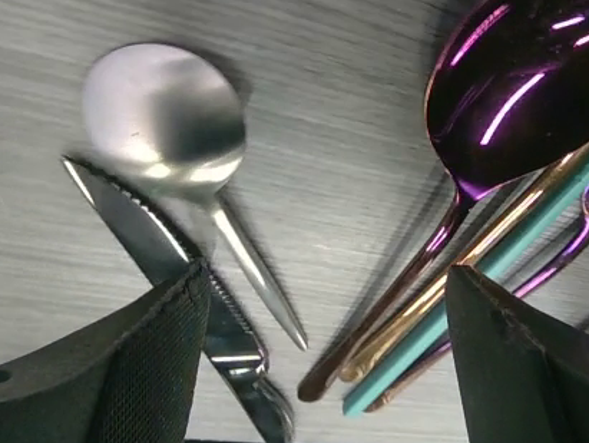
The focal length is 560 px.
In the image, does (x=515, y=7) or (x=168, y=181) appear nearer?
(x=515, y=7)

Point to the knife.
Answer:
(172, 270)

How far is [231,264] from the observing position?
6.23 inches

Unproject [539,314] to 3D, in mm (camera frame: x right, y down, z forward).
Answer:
(46, 18, 102)

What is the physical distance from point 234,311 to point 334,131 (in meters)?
0.080

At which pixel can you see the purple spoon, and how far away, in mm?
(559, 39), 85 mm

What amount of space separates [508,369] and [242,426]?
0.210 m

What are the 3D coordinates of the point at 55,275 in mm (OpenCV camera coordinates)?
(-66, 15, 162)

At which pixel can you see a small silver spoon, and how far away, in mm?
(166,118), 110 mm

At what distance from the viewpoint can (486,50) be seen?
3.46 inches

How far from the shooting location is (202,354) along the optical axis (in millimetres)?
209

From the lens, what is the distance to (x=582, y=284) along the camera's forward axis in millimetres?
169

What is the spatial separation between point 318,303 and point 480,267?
5.2cm

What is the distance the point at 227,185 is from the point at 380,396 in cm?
14.6

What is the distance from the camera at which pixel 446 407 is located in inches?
10.49

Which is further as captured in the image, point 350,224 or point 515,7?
point 350,224

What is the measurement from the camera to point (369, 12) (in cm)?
9.2

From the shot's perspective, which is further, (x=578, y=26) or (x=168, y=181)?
(x=168, y=181)

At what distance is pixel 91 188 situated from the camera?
0.128 meters

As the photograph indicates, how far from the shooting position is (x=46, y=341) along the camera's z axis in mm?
198
